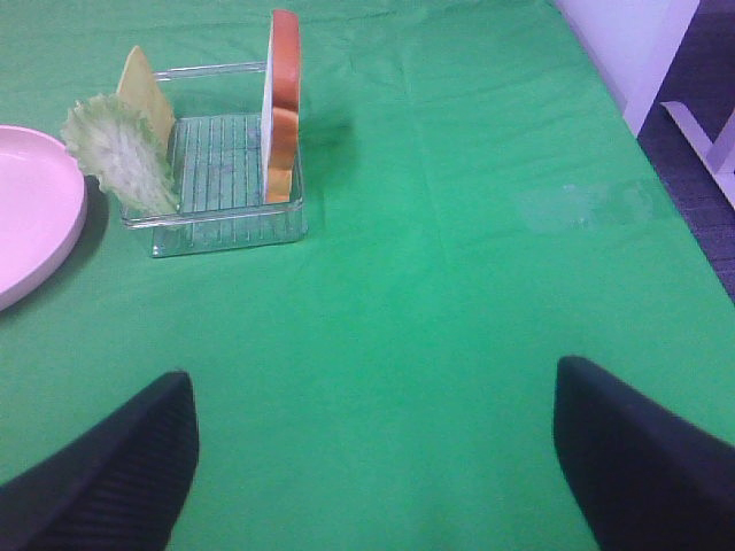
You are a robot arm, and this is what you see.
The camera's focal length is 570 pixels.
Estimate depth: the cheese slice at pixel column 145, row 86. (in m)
0.504 m.

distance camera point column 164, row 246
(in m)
0.452 m.

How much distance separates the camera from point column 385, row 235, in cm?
46.3 cm.

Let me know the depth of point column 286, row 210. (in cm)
43.1 cm.

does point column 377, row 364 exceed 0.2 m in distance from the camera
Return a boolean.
True

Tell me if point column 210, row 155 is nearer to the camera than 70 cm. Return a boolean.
True

